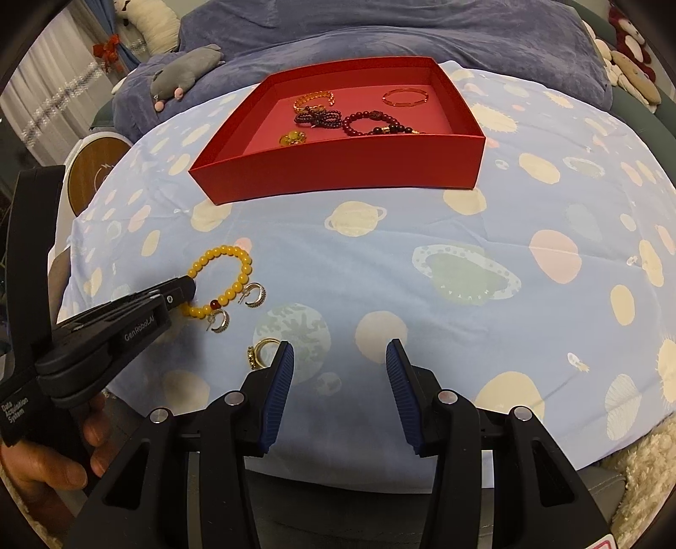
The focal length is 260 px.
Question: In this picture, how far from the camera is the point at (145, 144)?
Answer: 44 centimeters

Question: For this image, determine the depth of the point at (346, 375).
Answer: 14 centimeters

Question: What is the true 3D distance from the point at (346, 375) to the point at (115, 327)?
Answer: 12 centimeters

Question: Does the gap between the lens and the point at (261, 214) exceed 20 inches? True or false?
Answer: False

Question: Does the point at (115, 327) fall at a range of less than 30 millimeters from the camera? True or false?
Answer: False

